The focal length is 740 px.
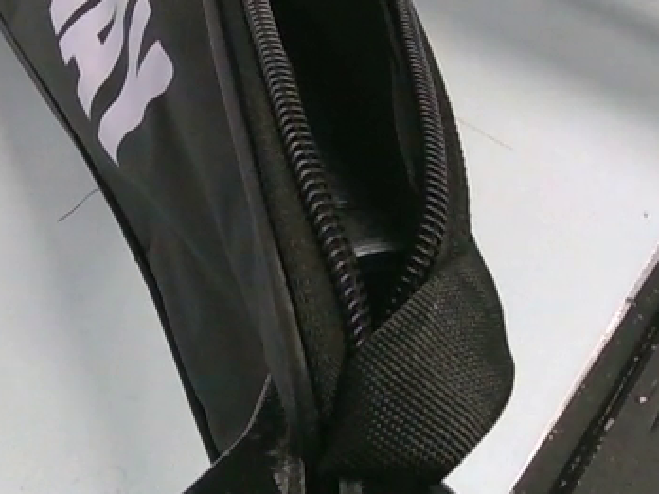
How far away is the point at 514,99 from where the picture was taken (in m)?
0.438

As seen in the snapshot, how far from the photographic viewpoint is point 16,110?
1.499 ft

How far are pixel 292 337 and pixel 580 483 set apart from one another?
0.864 ft

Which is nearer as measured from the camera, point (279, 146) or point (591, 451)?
point (279, 146)

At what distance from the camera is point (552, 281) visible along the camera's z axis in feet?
1.247

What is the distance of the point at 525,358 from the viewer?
36.1 cm

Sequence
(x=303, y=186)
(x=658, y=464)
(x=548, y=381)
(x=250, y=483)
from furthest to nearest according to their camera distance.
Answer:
(x=548, y=381), (x=658, y=464), (x=303, y=186), (x=250, y=483)

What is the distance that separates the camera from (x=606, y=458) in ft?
1.084

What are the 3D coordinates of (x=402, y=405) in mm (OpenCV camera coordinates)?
(10, 23, 104)

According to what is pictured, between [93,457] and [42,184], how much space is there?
0.545 ft

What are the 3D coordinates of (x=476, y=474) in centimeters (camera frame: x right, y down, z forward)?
(6.8, 10.5, 33.4)

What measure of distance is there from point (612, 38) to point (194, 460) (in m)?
0.347

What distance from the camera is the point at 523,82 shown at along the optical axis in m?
0.444

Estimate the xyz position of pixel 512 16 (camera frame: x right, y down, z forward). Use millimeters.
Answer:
(114, -143, 469)

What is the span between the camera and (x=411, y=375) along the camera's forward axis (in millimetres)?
106

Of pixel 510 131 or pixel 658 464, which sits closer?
pixel 658 464

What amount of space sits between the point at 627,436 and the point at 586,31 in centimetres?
25.3

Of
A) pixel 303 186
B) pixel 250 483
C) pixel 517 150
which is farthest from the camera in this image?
pixel 517 150

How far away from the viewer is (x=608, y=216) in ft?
1.303

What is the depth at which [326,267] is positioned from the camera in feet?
0.375

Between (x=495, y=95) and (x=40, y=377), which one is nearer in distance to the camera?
(x=40, y=377)

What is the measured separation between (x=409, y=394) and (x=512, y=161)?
0.332m

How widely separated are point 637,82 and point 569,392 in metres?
0.200
